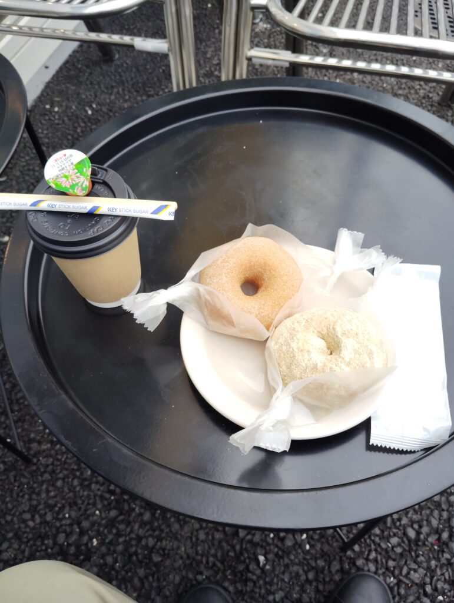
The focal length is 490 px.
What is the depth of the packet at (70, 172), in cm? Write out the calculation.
Edges: (43, 172), (91, 172)
Actual span ≈ 3.5 cm
Span in pixels = 91 - 43 = 48 px
Depth = focal length * actual span / span in pixels = 490 * 3.5 / 48 = 35.7 cm
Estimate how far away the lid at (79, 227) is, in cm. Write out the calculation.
Edges: (40, 249), (129, 187)
Actual span ≈ 8.2 cm
Span in pixels = sqrt((129 - 40)^2 + (249 - 187)^2) = 108 px
Depth = focal length * actual span / span in pixels = 490 * 8.2 / 108 = 37.2 cm
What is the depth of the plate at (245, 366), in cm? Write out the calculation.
Edges: (193, 385), (390, 339)
Actual span ≈ 16.2 cm
Span in pixels = sqrt((390 - 193)^2 + (385 - 339)^2) = 202 px
Depth = focal length * actual span / span in pixels = 490 * 16.2 / 202 = 39.3 cm
